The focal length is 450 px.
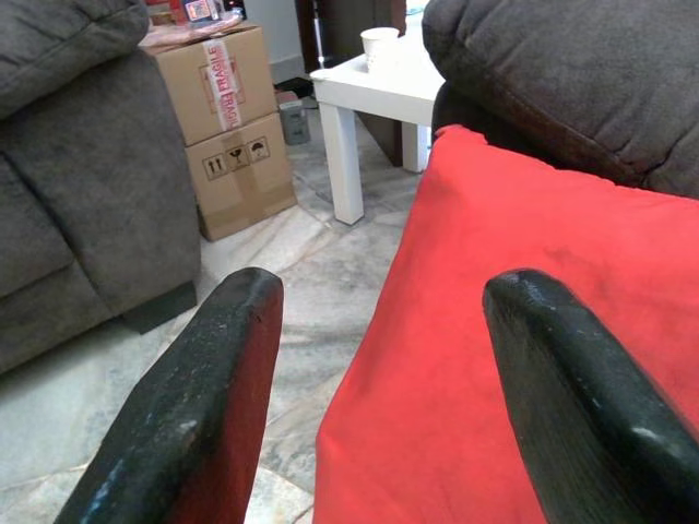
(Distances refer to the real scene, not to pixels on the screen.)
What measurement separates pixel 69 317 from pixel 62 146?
0.873 ft

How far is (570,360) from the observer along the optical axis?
6.7 centimetres

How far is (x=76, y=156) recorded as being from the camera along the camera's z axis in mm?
574

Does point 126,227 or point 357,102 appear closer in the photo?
point 126,227

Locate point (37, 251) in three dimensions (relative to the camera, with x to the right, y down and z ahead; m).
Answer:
(-0.416, -0.011, 0.582)

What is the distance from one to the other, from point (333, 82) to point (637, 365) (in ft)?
2.585

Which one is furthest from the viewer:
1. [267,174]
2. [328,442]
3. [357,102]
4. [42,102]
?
[267,174]

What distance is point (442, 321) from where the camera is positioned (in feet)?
0.953

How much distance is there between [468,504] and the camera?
267mm

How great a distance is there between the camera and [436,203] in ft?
1.016

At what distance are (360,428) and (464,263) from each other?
0.469ft

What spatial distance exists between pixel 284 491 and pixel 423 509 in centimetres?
34.6

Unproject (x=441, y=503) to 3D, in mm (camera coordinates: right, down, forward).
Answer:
(56, 153, 278)

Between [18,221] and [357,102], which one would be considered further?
[357,102]

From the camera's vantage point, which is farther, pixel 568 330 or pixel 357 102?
pixel 357 102

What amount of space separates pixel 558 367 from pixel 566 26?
0.916 feet

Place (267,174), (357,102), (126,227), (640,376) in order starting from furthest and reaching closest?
1. (267,174)
2. (357,102)
3. (126,227)
4. (640,376)

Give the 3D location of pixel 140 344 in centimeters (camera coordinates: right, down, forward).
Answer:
(-37.3, 14.8, 77.5)

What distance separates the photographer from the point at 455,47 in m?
0.329

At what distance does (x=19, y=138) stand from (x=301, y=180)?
2.127 ft

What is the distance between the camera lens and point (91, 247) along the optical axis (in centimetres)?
63.7

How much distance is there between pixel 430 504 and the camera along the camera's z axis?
11.13 inches

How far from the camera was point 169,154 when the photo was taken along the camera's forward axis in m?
0.648
